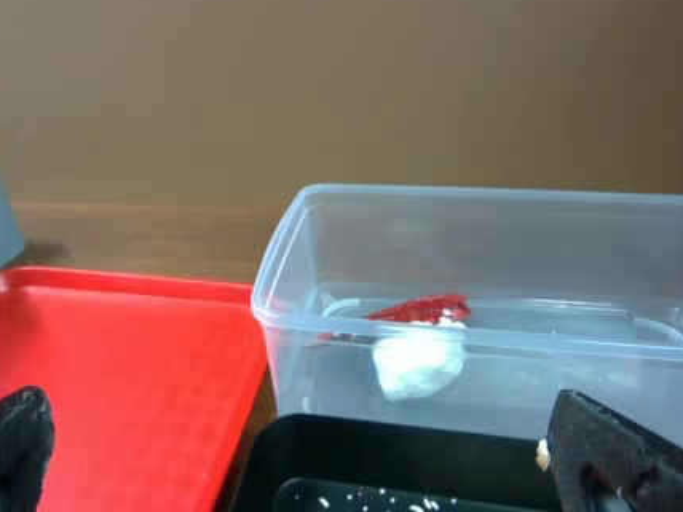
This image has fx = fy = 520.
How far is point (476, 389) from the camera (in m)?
0.260
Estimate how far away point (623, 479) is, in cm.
7.4
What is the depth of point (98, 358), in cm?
39.2
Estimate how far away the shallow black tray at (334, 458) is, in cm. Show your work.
Physical size ~ 14.6 cm
Edges: (248, 463), (533, 463)
Size in pixels = 533 - 248 = 285 px
Distance = focal length * physical size / size in pixels = 520 * 14.6 / 285 = 26.6 cm
